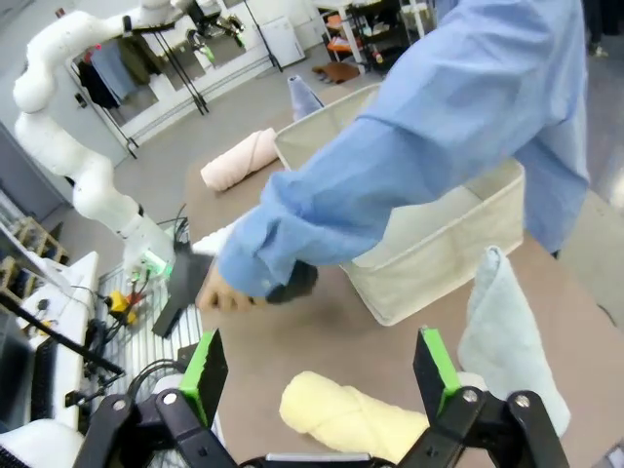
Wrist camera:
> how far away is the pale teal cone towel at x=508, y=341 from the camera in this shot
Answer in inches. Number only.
12.4
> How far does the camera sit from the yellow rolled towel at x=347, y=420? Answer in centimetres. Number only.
37.8
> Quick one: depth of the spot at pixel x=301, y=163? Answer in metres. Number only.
0.792
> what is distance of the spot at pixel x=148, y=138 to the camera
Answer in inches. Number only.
168.4
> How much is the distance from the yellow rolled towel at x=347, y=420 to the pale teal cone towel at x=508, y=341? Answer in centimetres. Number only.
20.3
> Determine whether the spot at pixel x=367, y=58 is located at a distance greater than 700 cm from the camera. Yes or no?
no
